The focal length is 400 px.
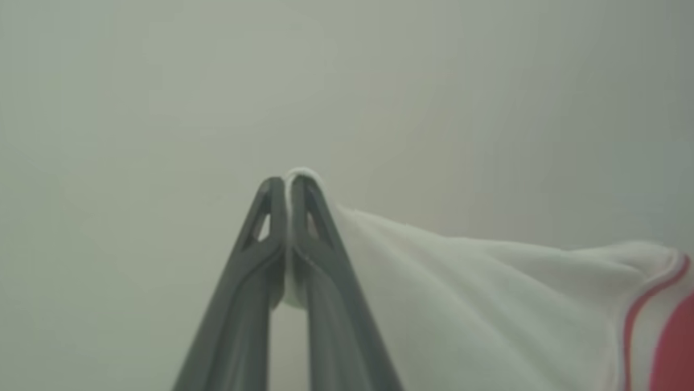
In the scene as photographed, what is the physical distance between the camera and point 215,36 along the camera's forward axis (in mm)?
382

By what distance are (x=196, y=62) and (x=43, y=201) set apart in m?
0.197

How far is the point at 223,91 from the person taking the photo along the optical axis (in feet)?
1.261

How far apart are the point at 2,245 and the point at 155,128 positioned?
177 millimetres

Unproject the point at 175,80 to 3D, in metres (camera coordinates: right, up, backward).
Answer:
(-0.170, 0.115, -0.372)

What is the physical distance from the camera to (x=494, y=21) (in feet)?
1.404

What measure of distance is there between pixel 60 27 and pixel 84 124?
0.328 feet

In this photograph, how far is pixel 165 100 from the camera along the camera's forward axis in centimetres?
36.9

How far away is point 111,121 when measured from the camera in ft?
1.169

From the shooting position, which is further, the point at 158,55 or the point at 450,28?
the point at 450,28

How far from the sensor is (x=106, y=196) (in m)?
0.357

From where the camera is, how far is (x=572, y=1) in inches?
16.88

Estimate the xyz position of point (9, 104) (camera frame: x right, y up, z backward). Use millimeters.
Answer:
(-319, 85, -331)

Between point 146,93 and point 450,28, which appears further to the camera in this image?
point 450,28

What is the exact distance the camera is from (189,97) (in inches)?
14.79

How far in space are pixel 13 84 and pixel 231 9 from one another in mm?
224

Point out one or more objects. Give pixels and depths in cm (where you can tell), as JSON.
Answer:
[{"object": "plain pale wall", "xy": [71, 44], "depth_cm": 34.5}, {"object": "white sleeve", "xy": [471, 318]}]
